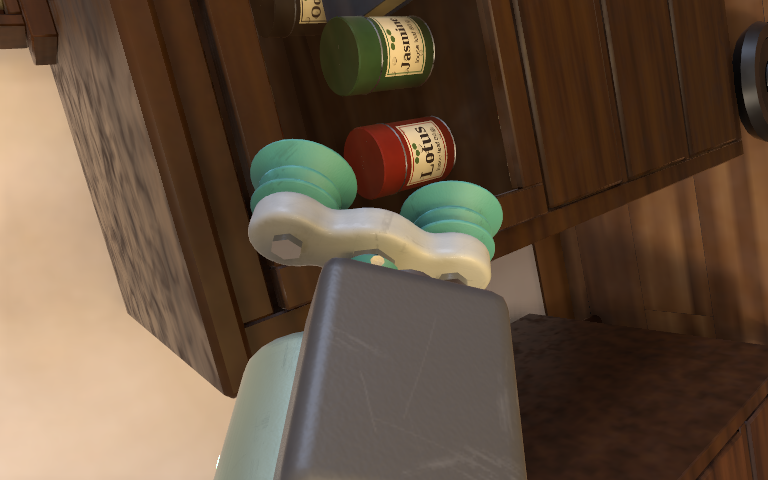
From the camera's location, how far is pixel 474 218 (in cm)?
14.5

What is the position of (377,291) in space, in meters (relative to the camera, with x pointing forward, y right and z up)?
(0.074, -0.001, -0.008)

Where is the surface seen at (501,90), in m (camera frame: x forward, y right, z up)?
(0.389, 0.094, 0.119)

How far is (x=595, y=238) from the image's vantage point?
106.8 cm

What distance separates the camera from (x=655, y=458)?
1.750 ft

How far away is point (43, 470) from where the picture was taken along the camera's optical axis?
1.939 ft

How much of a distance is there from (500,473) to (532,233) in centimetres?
37.6

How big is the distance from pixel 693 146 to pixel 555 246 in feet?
1.853

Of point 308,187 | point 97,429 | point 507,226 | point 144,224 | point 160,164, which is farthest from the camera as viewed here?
point 97,429

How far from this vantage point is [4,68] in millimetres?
576

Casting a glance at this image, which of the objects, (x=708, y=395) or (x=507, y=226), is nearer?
(x=507, y=226)

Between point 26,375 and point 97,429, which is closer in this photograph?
point 26,375

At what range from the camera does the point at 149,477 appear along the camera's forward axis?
0.656m

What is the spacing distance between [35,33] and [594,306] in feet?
3.598

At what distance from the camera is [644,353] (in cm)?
77.0

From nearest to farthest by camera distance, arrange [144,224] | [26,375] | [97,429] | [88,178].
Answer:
[144,224], [88,178], [26,375], [97,429]

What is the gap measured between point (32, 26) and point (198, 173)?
11.52 inches

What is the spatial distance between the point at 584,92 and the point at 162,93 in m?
0.375

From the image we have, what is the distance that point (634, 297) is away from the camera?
103.1 centimetres

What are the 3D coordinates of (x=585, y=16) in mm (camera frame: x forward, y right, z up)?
(463, 191, 212)

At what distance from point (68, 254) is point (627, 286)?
1.010 metres

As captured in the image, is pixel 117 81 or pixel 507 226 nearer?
pixel 117 81

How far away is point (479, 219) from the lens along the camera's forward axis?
0.145 m
